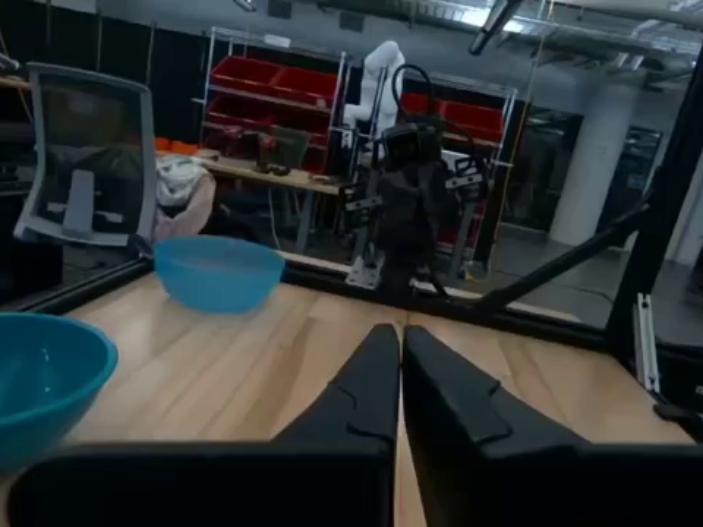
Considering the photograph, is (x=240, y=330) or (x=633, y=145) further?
(x=633, y=145)

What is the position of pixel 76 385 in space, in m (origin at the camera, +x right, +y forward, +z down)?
(-0.203, 0.353, 0.090)

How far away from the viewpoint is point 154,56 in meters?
3.691

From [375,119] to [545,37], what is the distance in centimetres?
311.0

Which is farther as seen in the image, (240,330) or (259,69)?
(259,69)

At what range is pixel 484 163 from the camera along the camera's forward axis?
582 mm

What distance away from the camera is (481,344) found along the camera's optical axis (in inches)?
26.54

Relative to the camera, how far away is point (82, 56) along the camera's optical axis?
12.144ft

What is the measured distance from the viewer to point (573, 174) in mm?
4884

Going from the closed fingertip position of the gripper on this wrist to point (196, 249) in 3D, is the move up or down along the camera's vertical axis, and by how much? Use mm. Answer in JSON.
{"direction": "up", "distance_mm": 40}

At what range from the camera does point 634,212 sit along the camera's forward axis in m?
0.695

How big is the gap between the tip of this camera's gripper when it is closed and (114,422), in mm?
349

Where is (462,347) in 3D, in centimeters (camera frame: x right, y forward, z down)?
(15.3, 65.0, 11.6)

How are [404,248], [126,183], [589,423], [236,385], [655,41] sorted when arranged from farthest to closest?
[655,41] → [126,183] → [404,248] → [589,423] → [236,385]

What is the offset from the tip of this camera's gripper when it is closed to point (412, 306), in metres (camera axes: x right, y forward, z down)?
(0.084, 0.645, 0.049)

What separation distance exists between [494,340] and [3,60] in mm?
3943

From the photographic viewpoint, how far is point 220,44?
377.4 cm

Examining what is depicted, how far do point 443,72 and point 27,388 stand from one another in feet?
16.053

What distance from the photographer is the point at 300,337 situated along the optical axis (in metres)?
0.589

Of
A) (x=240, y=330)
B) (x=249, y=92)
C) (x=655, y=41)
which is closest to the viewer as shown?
(x=240, y=330)

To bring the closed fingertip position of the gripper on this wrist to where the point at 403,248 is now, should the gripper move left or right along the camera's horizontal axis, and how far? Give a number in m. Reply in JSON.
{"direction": "right", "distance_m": 0.069}

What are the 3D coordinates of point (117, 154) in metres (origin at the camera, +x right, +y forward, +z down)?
(-0.920, 1.892, -0.430)

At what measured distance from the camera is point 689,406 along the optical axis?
0.712 metres

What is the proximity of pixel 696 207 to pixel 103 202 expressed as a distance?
212.63 inches

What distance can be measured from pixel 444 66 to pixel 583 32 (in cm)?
136.3

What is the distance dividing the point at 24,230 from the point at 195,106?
215.1 cm
